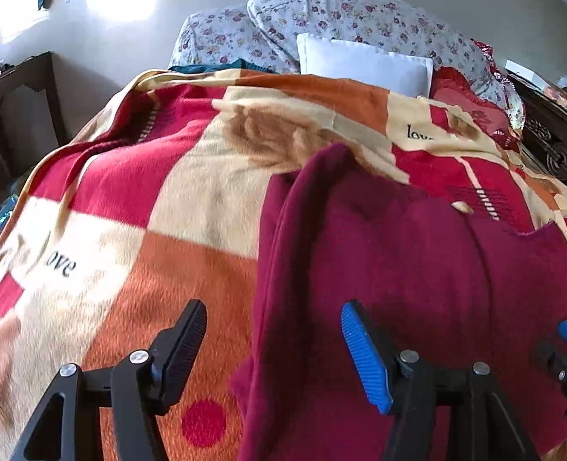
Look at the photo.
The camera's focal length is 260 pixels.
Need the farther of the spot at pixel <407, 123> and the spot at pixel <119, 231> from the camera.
the spot at pixel <407, 123>
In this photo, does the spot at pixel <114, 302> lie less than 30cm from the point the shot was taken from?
yes
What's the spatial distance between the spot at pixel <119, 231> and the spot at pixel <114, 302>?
6.3cm
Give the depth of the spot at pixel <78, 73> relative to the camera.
87.7cm
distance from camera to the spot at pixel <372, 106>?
37.5cm
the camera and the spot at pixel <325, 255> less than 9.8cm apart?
no
